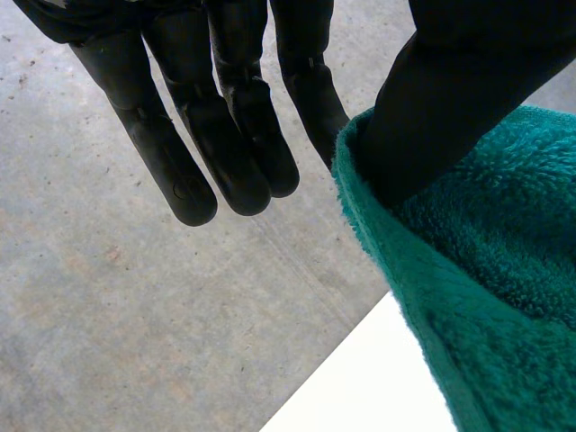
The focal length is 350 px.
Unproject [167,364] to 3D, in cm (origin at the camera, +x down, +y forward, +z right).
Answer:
(25.6, 61.5, -21.2)

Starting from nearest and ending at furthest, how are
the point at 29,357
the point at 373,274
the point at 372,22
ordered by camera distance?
the point at 29,357 → the point at 373,274 → the point at 372,22

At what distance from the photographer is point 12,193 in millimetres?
609

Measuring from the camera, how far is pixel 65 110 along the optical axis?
657 mm

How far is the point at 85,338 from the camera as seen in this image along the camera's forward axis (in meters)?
0.593

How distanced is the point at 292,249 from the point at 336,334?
0.188 meters

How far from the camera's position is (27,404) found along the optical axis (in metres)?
0.557

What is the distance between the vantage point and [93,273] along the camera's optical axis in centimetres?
61.5

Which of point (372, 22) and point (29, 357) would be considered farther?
point (372, 22)

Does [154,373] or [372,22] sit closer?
[154,373]

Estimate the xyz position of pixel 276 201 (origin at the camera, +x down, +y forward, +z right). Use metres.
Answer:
(-0.037, 0.725, -0.025)

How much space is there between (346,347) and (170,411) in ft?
1.080

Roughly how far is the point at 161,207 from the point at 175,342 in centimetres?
24.8

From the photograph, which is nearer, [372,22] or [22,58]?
[22,58]

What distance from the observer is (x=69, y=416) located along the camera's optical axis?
0.567 metres

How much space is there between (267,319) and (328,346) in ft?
0.436

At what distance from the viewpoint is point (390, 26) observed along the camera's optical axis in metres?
0.888

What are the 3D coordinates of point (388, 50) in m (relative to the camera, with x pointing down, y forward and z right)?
(-0.418, 0.872, 0.247)

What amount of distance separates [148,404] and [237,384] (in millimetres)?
151

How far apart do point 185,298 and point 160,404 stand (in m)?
0.181

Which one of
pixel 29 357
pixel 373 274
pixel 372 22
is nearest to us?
pixel 29 357

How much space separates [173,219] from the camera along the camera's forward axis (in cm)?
66.6

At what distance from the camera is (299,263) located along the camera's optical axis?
709 mm
